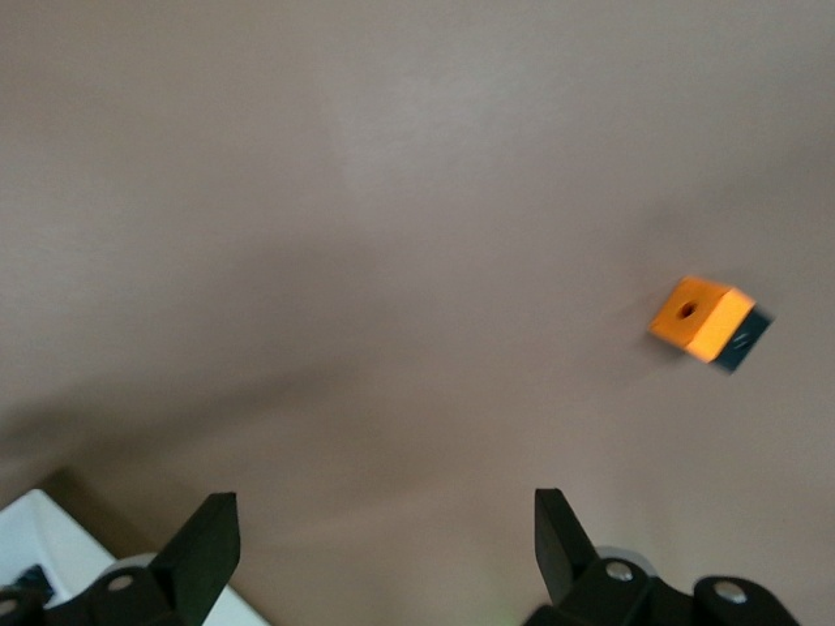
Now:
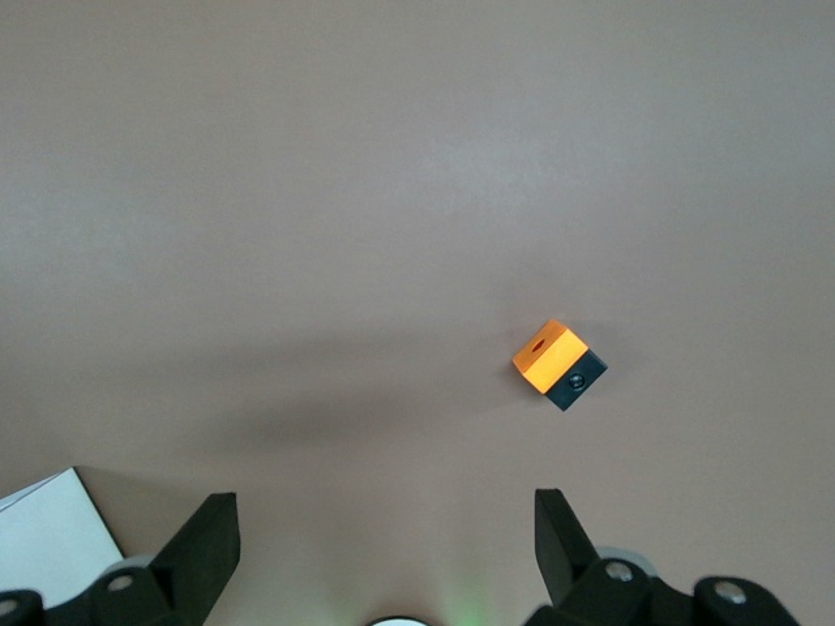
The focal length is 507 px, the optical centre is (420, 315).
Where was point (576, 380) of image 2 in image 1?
[740, 340]
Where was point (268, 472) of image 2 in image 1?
[409, 503]
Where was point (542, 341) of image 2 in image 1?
[691, 303]
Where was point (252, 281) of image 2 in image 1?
[356, 305]
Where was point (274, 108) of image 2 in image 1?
[346, 97]
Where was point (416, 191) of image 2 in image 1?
[527, 165]
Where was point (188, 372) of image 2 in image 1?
[302, 422]
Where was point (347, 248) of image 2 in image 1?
[459, 246]
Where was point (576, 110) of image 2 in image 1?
[691, 37]
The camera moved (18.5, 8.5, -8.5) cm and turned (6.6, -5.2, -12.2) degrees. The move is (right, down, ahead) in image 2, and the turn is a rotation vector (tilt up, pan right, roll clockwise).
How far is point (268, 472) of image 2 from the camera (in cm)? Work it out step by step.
In image 1: (409, 503)
Lens distortion: small
Corrected for the turn = (409, 503) rotated by (-6.6, 5.2, 12.2) degrees = (407, 570)
Parallax in x = 407 - 268 = 139 px
Pixels from centre = 407 - 420 = -13 px
Depth = (focal length × move right - pixels from centre × move ahead) / parallax = (507 × 18.5 - (-13) × (-8.5)) / 139 = (9379.5 - 110.5) / 139 = 9269 / 139 = 66.7 cm
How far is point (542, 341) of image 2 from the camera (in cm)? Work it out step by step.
In image 1: (691, 303)
Lens distortion: small
Corrected for the turn = (691, 303) rotated by (-6.6, 5.2, 12.2) degrees = (746, 429)
Parallax in x = 746 - 542 = 204 px
Pixels from centre = 746 - 420 = 326 px
Depth = (focal length × move right - pixels from centre × move ahead) / parallax = (507 × 18.5 - 326 × (-8.5)) / 204 = (9379.5 - (-2771)) / 204 = 12150.5 / 204 = 59.6 cm
